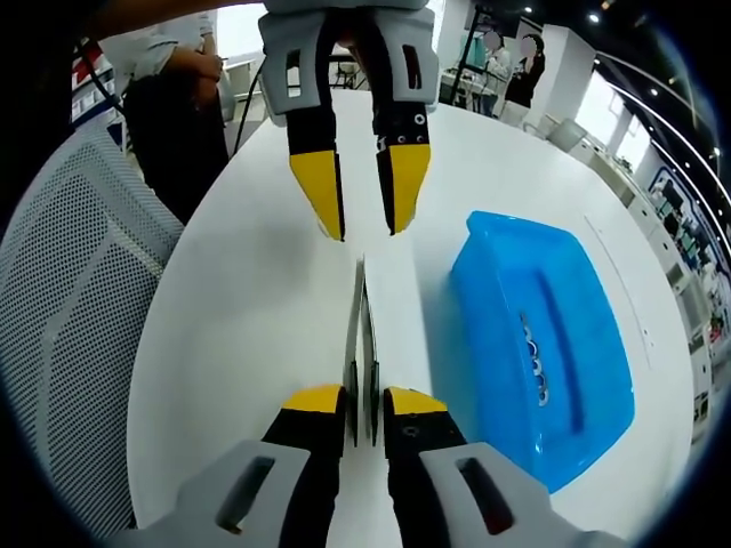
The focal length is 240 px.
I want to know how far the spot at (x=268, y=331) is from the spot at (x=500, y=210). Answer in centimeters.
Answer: 26.2
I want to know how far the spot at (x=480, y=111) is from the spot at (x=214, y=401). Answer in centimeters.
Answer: 264.0
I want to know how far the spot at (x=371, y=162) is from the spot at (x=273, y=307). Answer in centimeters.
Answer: 20.3
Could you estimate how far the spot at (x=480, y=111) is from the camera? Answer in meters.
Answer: 1.746
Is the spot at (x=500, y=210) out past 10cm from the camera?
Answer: yes
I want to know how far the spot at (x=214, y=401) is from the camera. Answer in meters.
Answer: 0.106
